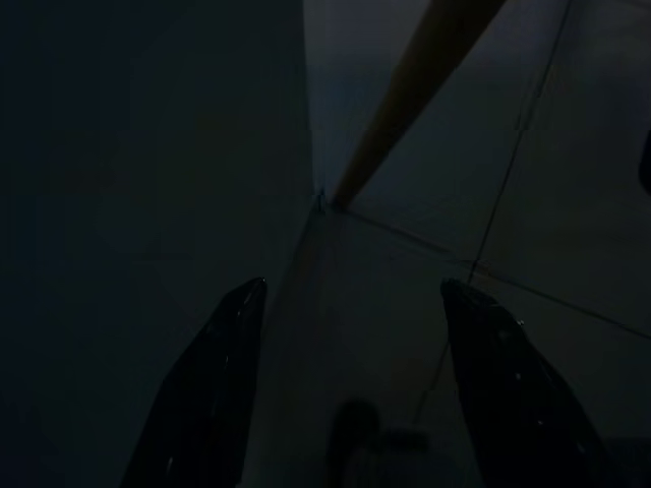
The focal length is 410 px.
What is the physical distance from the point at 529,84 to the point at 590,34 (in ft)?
0.60

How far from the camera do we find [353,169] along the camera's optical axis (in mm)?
568

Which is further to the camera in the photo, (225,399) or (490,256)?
(490,256)

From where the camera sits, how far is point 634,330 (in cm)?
66.3

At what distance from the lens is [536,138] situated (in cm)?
73.7

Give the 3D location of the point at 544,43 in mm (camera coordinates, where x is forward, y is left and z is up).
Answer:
(786, -426, 393)

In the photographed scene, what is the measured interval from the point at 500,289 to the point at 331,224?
0.30 m

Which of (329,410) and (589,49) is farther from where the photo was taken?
(589,49)

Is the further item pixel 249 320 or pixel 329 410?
pixel 329 410

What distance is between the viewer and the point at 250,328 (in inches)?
3.86

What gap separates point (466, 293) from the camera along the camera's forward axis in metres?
0.10

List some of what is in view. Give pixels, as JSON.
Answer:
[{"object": "table leg", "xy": [407, 92]}]

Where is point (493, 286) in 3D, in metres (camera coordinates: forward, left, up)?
(0.675, -0.278, -0.069)

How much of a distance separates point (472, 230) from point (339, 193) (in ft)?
0.78

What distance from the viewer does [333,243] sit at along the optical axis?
684 mm

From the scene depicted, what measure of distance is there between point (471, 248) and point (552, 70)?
0.40 metres

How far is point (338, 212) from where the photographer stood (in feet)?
2.28

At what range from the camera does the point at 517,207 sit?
0.70 metres
